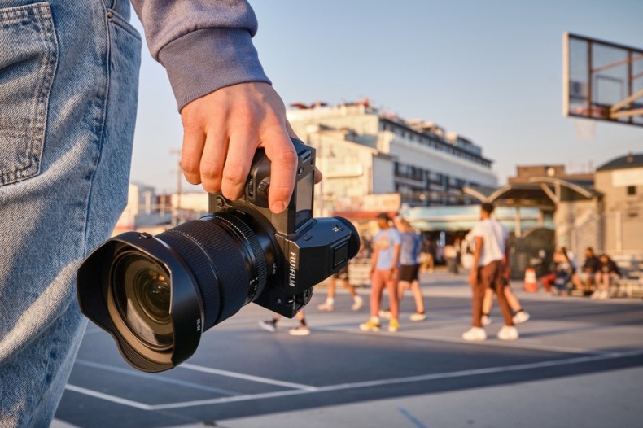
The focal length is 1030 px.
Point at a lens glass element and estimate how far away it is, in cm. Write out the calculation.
Pixel: (144, 299)
Endpoints: (126, 255), (163, 350)
Apparent span = sqrt((163 - 126)^2 + (350 - 255)^2) = 102 px
True span: about 7.3 cm
Depth = focal length * true span / apparent span = 1030 * 7.3 / 102 = 73.7 cm
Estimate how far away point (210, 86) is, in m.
0.73
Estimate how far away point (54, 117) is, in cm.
72.3
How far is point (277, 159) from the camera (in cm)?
72.1
